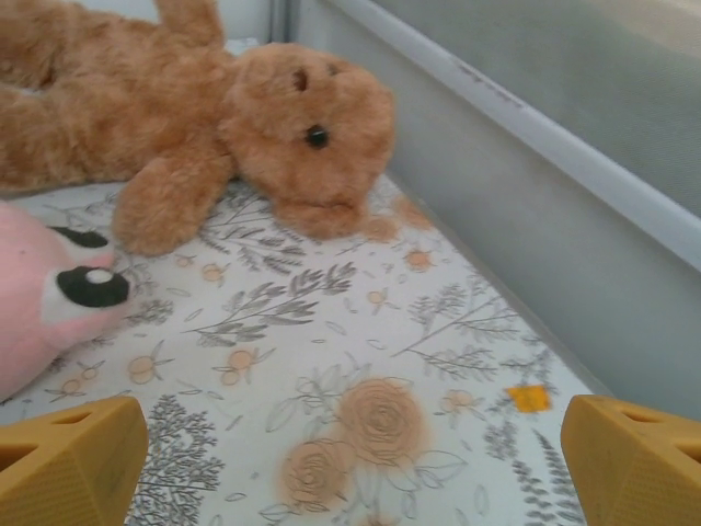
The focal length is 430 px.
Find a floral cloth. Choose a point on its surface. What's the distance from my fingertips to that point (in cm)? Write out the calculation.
Where the fingertips would meet: pixel (354, 419), depth ≈ 9.4 cm
Floral cloth: pixel (346, 382), depth ≈ 22.5 cm
Ahead = object depth - fingertip depth = 22.5 - 9.4 = 13.1 cm
Right of the fingertips ≈ -0.3 cm
Down from the fingertips ≈ 2.9 cm
Total distance = √(ahead² + right² + down²) = √(13.1² + (-0.3)² + 2.9²) = 13.4 cm
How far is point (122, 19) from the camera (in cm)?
26.9
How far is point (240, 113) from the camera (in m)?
0.261
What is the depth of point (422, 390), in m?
0.230
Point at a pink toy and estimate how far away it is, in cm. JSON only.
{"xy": [61, 296], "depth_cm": 16.5}
